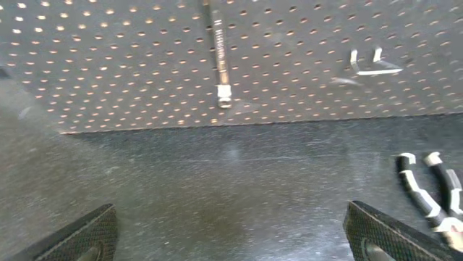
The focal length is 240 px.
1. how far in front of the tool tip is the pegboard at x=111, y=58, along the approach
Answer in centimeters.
Roughly 22.2 centimeters.
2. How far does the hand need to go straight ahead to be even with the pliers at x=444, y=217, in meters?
0.151 meters along the approach axis.
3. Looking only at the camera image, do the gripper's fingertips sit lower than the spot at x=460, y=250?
No.
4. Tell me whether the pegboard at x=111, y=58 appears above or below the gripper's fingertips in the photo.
In the photo, the pegboard at x=111, y=58 is above the gripper's fingertips.
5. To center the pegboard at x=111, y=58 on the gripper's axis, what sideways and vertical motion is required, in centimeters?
The gripper should go 15.9 centimeters left and 2.5 centimeters up.
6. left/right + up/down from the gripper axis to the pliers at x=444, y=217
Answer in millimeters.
To line the gripper up with the pliers at x=444, y=217 in its own frame, it should move 255 millimeters right and 145 millimeters down.
